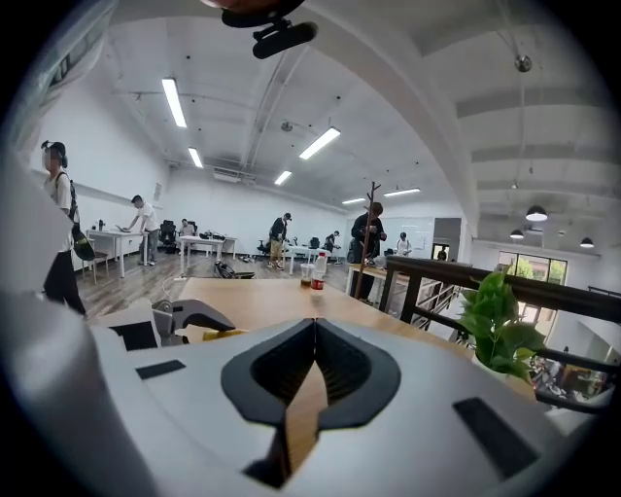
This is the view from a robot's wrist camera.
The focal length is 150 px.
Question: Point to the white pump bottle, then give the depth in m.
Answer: white pump bottle not visible

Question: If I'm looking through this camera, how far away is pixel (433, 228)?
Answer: roughly 4.12 m

